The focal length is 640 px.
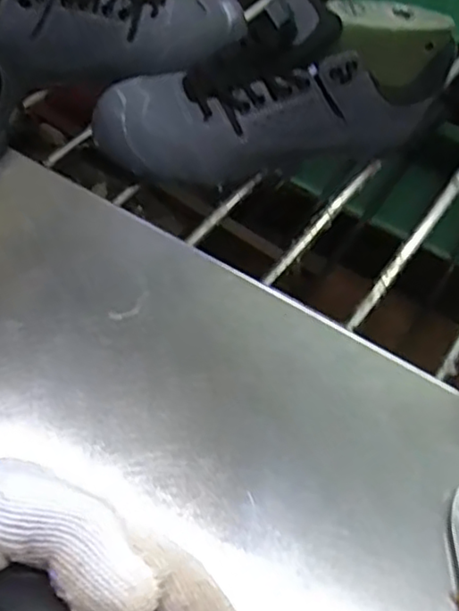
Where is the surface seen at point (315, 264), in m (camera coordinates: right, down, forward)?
(0.132, -0.062, 0.992)

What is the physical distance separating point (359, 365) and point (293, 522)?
0.115 meters

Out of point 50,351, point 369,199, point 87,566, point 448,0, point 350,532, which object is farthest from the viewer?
point 369,199

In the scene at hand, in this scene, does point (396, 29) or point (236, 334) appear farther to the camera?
point (396, 29)

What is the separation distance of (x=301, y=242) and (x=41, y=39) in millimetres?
267

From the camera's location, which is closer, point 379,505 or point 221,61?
point 379,505

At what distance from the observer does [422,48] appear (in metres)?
0.507

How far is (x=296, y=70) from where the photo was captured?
18.68 inches

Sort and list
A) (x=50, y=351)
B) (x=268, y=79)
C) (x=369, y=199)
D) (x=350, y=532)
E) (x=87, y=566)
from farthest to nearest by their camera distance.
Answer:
(x=369, y=199) → (x=268, y=79) → (x=50, y=351) → (x=350, y=532) → (x=87, y=566)

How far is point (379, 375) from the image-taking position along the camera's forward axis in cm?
40.6

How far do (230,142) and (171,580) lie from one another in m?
0.359

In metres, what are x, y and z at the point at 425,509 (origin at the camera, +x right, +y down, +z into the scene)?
(0.108, 0.113, 0.350)

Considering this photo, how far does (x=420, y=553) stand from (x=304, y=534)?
6.3cm

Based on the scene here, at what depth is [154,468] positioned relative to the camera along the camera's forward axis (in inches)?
13.89

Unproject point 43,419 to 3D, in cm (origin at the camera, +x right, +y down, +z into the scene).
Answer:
(-10.8, 6.6, 36.9)

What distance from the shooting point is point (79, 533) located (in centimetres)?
20.5

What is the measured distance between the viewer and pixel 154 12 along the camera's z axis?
1.838ft

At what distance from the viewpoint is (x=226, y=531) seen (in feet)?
1.099

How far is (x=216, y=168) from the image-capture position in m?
0.512

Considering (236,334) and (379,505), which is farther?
(236,334)

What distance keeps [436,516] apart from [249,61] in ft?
1.095

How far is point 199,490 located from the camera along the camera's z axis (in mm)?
348

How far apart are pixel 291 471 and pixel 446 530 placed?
8.8 cm
